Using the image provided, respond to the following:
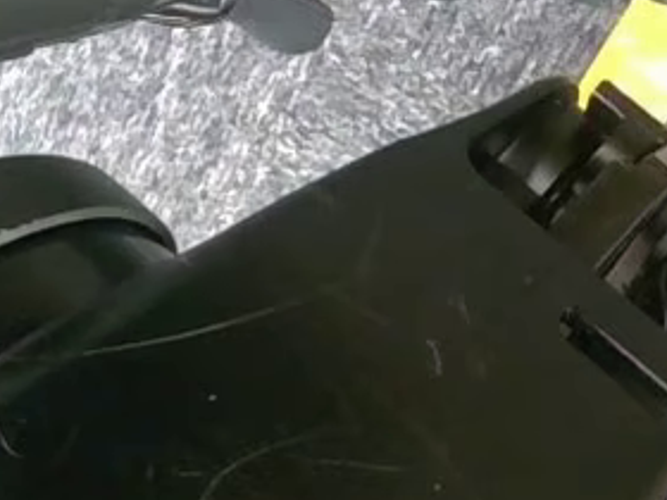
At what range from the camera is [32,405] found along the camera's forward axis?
0.452ft

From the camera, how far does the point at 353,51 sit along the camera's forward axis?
2.515 ft

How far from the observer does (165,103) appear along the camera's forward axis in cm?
81.8

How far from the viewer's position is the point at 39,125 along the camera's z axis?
2.807 feet
